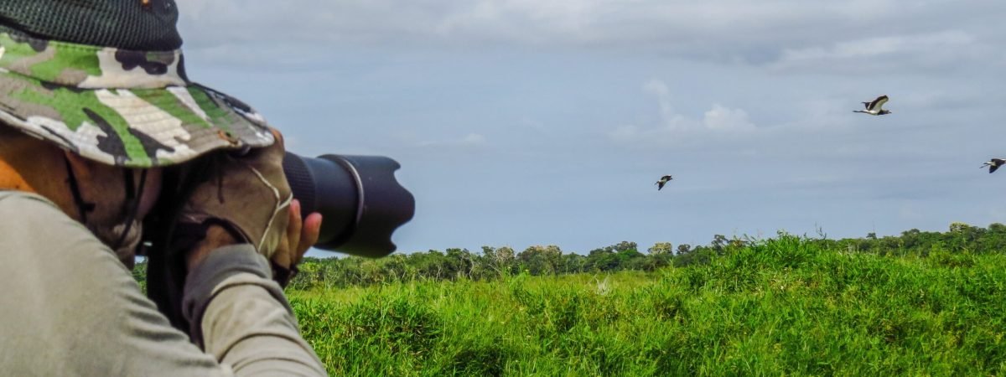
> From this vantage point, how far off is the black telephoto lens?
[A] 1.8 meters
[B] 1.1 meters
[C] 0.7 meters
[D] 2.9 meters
A
